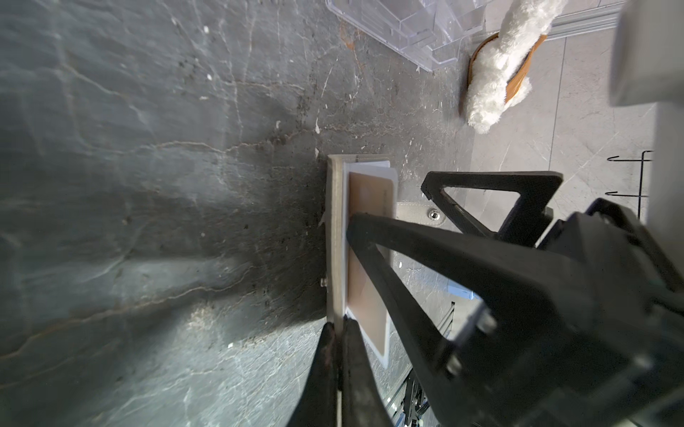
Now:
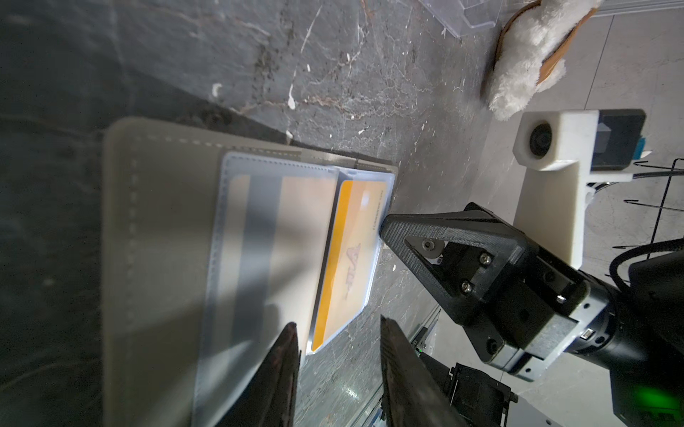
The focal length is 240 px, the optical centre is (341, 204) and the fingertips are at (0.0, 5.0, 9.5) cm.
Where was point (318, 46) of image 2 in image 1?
[331, 92]
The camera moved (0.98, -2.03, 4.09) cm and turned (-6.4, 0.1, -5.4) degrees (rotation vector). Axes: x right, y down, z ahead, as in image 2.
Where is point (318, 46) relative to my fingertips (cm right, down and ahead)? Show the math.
Same point in image 1: (331, 92)
Lens distortion: small
Corrected for the turn = (331, 92) rotated by (6.4, -0.1, 5.4) degrees = (343, 57)
Shift in x = 343 - 318 = 25 px
Pixels from centre = 343 - 341 = 2 px
Depth = (focal length * move right - pixels from centre * move ahead) / shift = (240 * 0.98 - 2 * 4.09) / 25 = (235.2 - 8.18) / 25 = 227.02 / 25 = 9.1 cm
Right of the camera ~ -0.9 cm
Down from the camera ~ -5.6 cm
From the fingertips = (right, down, depth) - fingertips = (-0.9, -5.6, 9.1) - (0.0, 5.0, 9.5) = (-0.9, -10.6, -0.4) cm
If I closed now, would that point be between the fingertips? no
